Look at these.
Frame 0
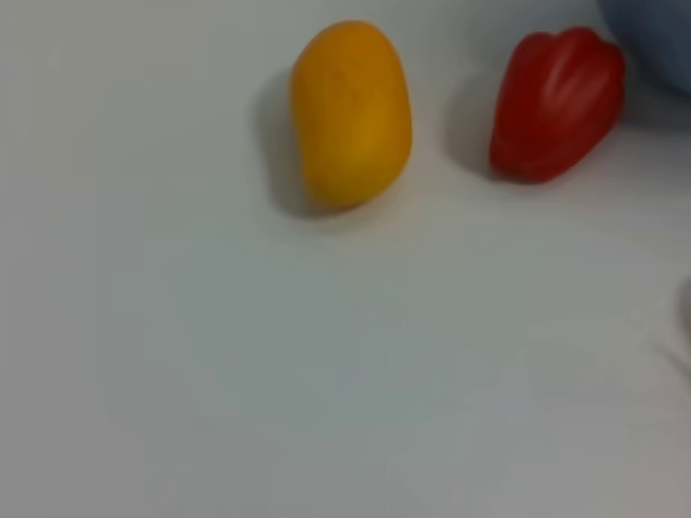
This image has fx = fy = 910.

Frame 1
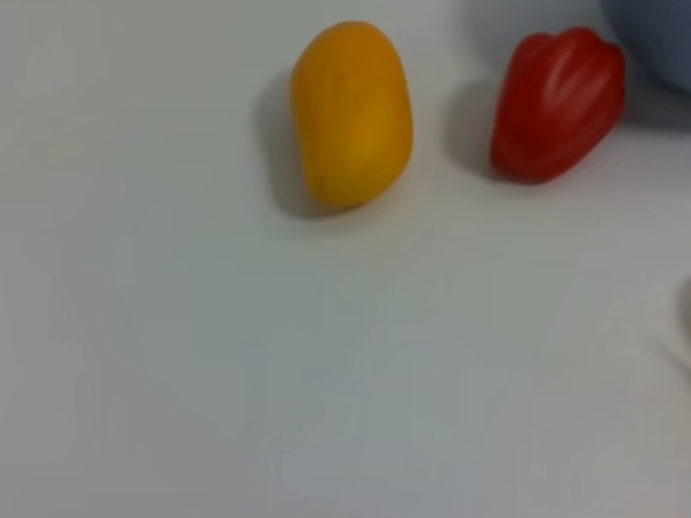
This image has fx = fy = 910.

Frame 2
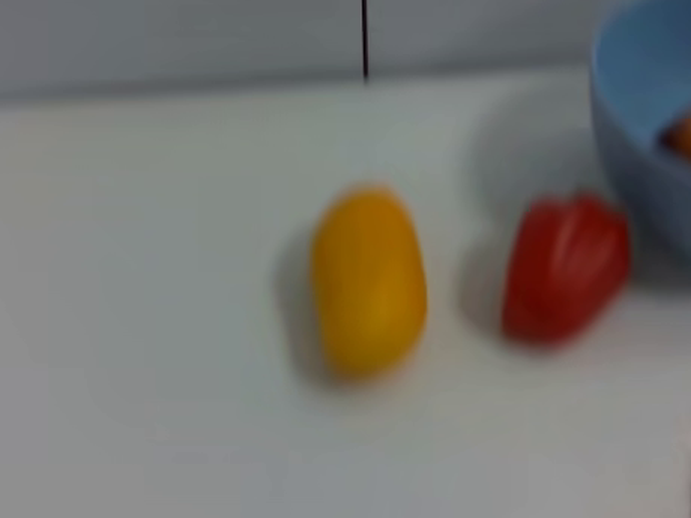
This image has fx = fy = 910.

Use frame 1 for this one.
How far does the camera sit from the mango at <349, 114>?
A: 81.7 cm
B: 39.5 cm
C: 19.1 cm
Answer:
B
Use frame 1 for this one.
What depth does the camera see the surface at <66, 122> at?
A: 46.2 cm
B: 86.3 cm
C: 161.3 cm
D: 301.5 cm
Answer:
A
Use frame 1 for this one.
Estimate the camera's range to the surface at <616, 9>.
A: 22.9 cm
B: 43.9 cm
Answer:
B
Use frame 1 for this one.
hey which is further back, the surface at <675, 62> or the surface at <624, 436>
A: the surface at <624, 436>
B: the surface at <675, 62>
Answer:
B
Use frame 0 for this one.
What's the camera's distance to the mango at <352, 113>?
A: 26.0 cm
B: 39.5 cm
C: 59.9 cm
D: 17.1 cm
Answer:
B
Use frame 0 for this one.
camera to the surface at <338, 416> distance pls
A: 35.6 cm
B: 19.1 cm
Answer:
A
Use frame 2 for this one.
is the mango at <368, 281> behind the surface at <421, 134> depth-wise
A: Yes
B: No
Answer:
B
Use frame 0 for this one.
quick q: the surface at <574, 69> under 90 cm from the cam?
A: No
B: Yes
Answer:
B
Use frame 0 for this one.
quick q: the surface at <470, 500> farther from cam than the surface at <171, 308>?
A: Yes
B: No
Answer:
B
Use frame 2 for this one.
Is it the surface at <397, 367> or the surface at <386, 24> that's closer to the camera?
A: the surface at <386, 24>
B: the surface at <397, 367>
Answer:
B
